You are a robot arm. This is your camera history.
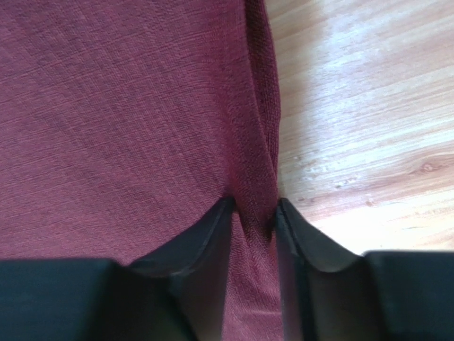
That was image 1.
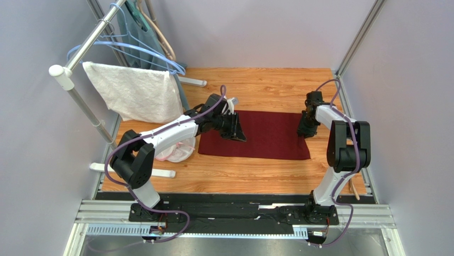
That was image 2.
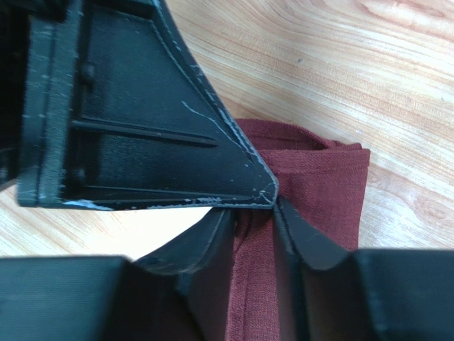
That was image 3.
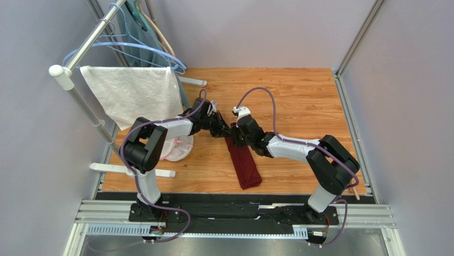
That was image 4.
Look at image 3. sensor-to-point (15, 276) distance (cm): 3.6
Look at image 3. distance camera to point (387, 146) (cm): 17.2
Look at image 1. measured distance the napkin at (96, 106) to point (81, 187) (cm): 4.6
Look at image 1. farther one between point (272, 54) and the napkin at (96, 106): napkin at (96, 106)
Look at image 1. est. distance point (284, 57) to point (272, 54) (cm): 0.5
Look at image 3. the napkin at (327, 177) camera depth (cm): 15.7
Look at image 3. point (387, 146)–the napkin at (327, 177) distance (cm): 4.7
